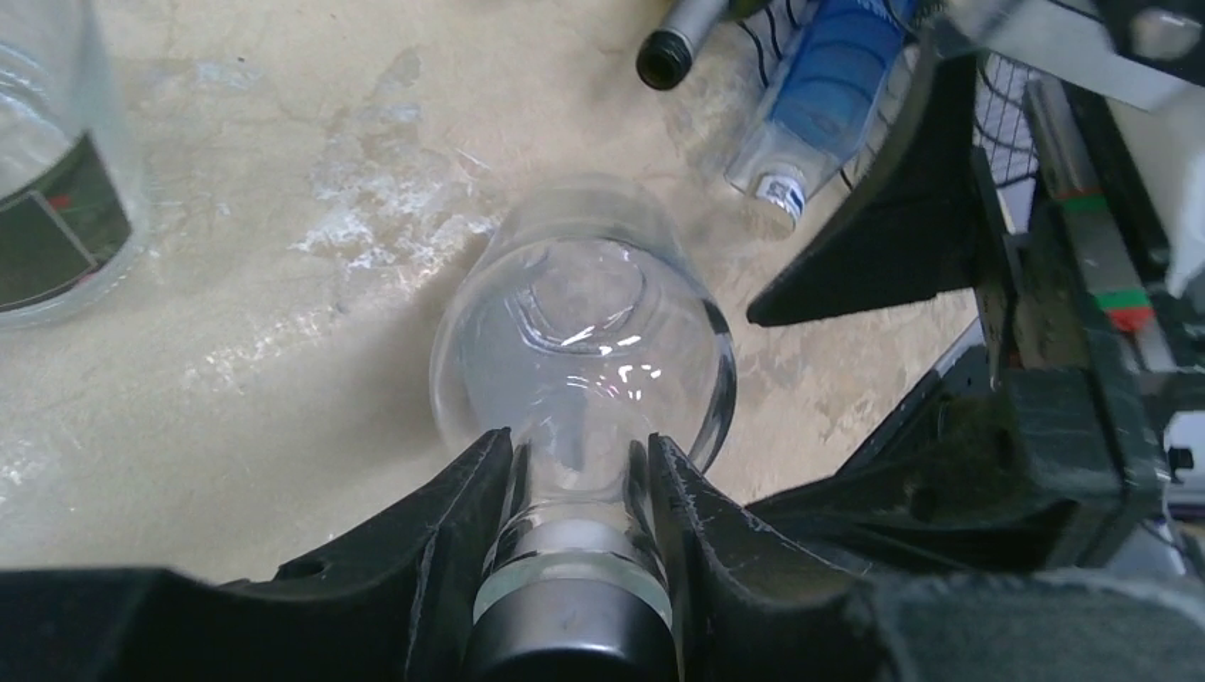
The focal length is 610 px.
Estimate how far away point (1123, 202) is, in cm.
11.4
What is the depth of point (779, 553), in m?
0.079
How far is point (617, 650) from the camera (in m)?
0.076
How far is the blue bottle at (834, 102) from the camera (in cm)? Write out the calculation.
True size ≈ 5.9 cm
Edges: (780, 72), (868, 121)
Size in pixels = √((868 - 780)² + (121 - 72)²) = 101 px
Distance = focal length × true size / size in pixels = 610 × 5.9 / 101 = 35.6 cm
